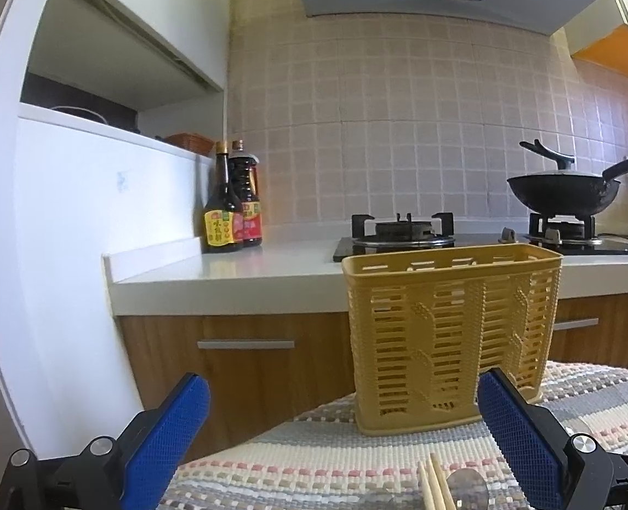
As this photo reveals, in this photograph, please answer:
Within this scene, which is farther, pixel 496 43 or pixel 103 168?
pixel 496 43

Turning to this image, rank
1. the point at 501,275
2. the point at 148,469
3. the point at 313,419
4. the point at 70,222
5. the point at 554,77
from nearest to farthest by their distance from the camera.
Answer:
the point at 148,469 < the point at 501,275 < the point at 313,419 < the point at 70,222 < the point at 554,77

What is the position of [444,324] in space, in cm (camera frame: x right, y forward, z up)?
(9.7, 23.4, -5.1)

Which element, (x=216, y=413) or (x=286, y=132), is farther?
(x=286, y=132)

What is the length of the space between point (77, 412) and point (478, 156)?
1141 mm

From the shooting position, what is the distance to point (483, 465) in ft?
0.634

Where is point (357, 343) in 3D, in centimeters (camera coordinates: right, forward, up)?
(3.2, 24.8, -6.7)

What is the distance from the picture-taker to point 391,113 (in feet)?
3.087

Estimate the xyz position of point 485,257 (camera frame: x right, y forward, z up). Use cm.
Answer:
(16.3, 29.2, -0.1)

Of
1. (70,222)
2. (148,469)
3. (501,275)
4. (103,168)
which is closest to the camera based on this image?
(148,469)

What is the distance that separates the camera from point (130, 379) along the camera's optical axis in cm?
47.4

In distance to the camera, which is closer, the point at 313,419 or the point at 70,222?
the point at 313,419

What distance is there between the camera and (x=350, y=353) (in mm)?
430

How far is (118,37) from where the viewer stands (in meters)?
0.518

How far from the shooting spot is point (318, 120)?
3.176ft

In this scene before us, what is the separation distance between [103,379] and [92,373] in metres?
0.026

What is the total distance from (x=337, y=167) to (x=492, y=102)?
55.4 cm

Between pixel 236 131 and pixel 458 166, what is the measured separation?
69.6 centimetres

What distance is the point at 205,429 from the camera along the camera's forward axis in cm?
48.4

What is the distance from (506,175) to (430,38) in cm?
51.6

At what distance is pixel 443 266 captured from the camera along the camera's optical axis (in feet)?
0.972

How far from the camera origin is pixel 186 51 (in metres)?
0.690

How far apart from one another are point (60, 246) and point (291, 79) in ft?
2.779
